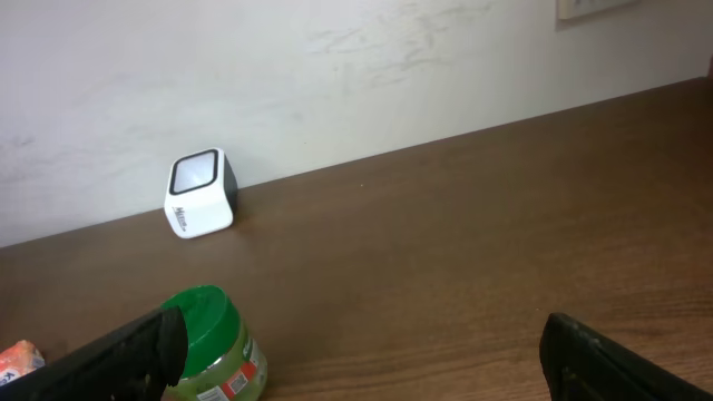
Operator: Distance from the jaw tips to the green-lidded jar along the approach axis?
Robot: 4 inches.
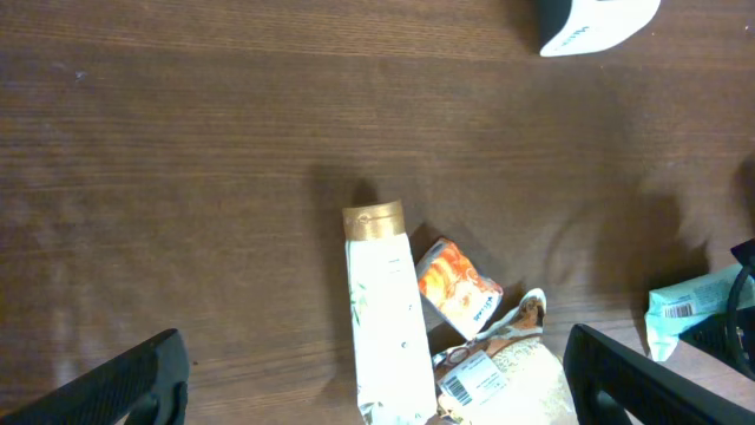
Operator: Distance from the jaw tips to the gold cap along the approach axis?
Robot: 7 inches.
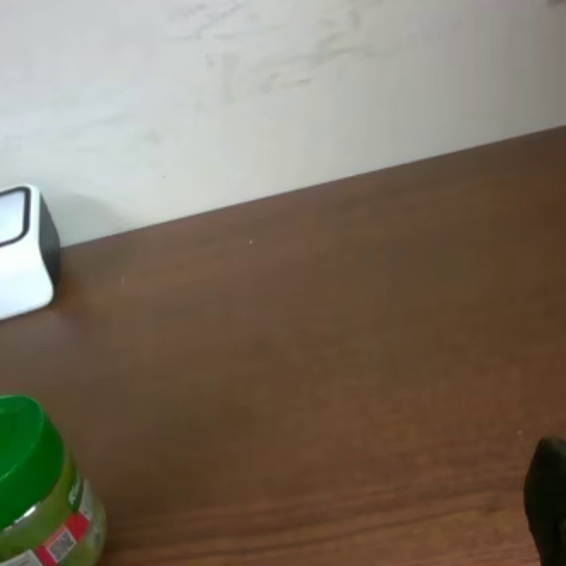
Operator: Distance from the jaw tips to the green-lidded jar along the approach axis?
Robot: 3 inches.
